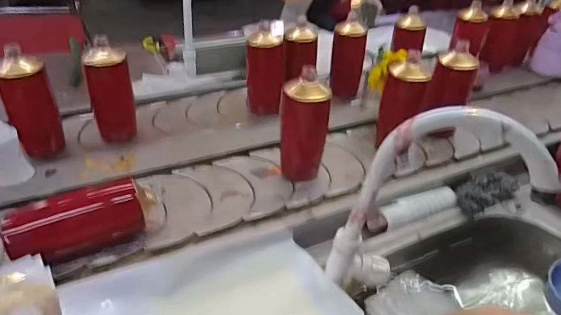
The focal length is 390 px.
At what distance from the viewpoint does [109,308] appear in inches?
18.91

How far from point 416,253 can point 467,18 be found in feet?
2.291

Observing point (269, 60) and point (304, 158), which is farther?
point (269, 60)

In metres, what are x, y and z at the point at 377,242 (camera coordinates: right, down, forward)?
(0.156, 0.137, 0.621)

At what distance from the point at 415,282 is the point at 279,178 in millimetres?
288

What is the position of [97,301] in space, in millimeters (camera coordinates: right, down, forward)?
(-228, 180, 483)

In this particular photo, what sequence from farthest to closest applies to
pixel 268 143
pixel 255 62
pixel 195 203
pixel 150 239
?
pixel 255 62 > pixel 268 143 > pixel 195 203 > pixel 150 239

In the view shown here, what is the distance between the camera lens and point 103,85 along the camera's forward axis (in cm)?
74.5

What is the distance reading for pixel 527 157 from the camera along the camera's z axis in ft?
1.272

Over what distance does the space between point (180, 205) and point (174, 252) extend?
98mm

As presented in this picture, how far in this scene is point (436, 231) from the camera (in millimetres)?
668

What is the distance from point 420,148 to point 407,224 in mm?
237

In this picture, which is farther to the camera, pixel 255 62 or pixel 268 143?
pixel 255 62

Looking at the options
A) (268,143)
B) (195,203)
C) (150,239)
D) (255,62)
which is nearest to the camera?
(150,239)

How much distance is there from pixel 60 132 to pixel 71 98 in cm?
31.8

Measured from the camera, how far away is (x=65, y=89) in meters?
1.023

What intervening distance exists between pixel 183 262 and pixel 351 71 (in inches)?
25.57

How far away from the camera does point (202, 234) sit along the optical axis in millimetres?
591

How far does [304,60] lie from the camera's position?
2.967 ft

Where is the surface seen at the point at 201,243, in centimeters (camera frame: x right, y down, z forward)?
(-11.9, 13.0, 58.7)

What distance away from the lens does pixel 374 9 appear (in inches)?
55.83

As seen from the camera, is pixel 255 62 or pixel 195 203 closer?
pixel 195 203

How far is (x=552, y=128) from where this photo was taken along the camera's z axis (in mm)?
898
